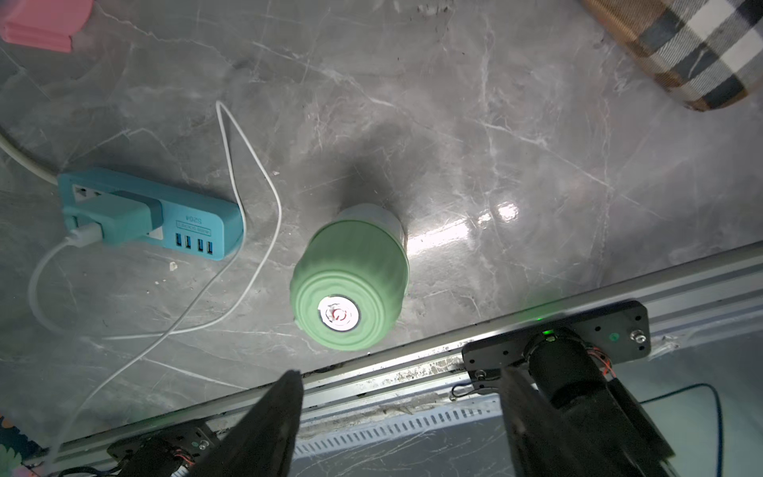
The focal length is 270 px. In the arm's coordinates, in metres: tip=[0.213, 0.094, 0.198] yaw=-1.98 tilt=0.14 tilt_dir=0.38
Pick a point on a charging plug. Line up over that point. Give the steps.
Charging plug: at (125, 214)
Where the gripper would land: (414, 215)
Gap right in the image: about -0.241 m
Gap up in the image: about 0.013 m
Image right, in the arm's axes = (cos(yaw), sin(yaw)) = (cos(-1.98), sin(-1.98)) = (-0.398, -0.917)
Image up, in the arm's axes = (-sin(yaw), cos(yaw)) = (0.917, -0.398)
Move = gap right * image right + gap up * image up = -0.241 * (-0.398, -0.917) + 0.013 * (0.917, -0.398) = (0.108, 0.216) m
Goal = tip + move = (0.213, 0.094) + (0.108, 0.216) = (0.321, 0.310) m
Length of the move = sqrt(0.108^2 + 0.216^2) = 0.241 m
Lined up before moving (within 0.02 m)? 0.241 >= 0.02, so no
